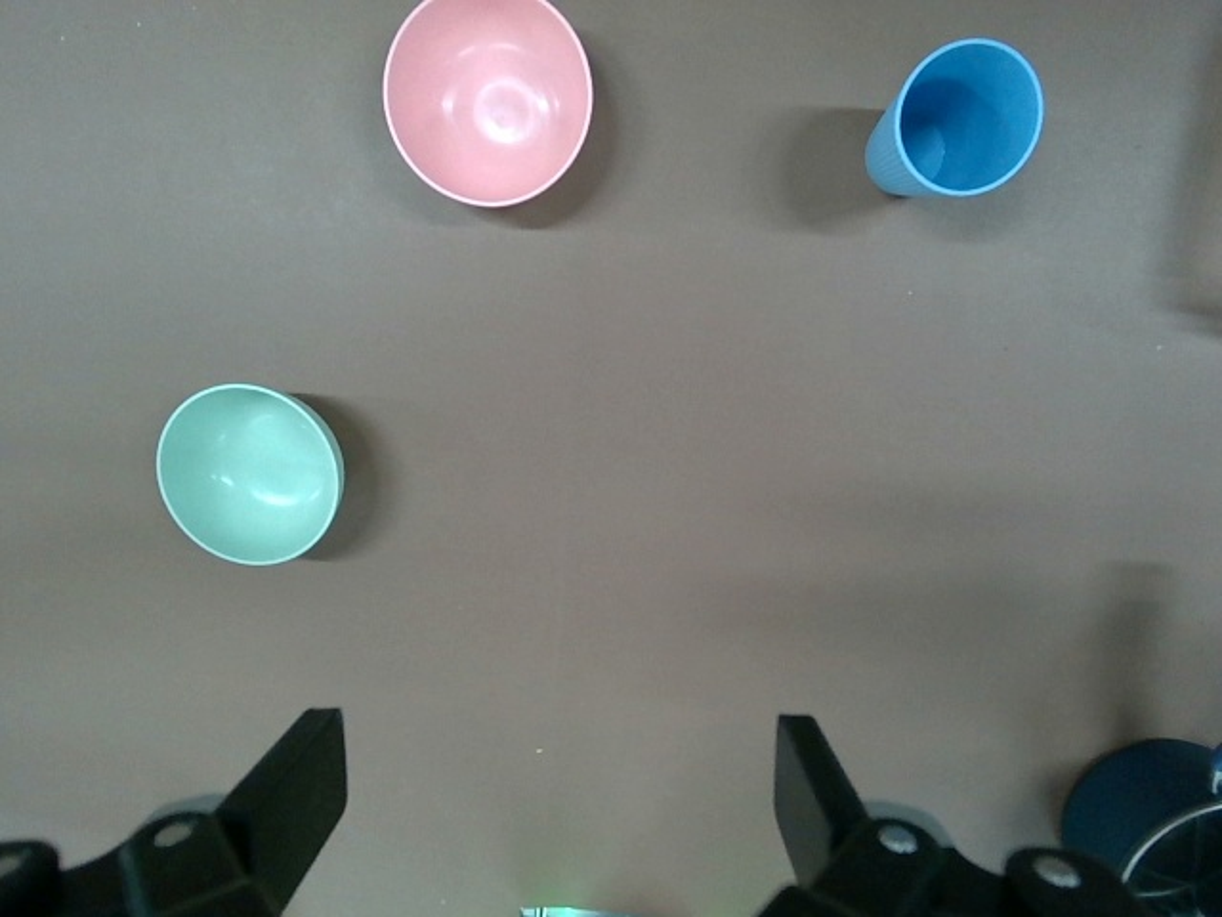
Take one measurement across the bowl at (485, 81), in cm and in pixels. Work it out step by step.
True size ≈ 13.4 cm
Edge pixels: (384, 104), (590, 104)
Size in the image = 590 - 384 = 206 px
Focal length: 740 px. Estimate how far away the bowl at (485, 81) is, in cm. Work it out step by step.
Depth = focal length * true size / size in the image = 740 * 13.4 / 206 = 48.1 cm
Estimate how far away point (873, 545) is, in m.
0.578
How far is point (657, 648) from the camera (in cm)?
60.5
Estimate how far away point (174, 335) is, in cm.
56.8
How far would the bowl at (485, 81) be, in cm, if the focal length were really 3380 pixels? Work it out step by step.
Depth = focal length * true size / size in the image = 3380 * 13.4 / 206 = 219.9 cm
